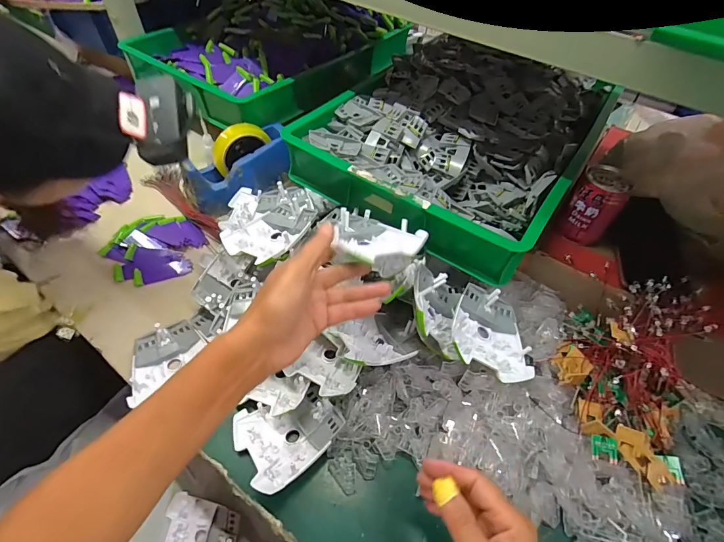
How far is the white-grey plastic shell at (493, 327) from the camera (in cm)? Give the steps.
Endpoints: (469, 283), (508, 383)
Physical span: about 12.6 cm
Span in pixels = sqrt((508 - 469)^2 + (383 - 283)^2) = 107 px
Focal length: about 370 px
Distance from the camera = focal length * physical span / span in pixels = 370 * 12.6 / 107 = 43.6 cm
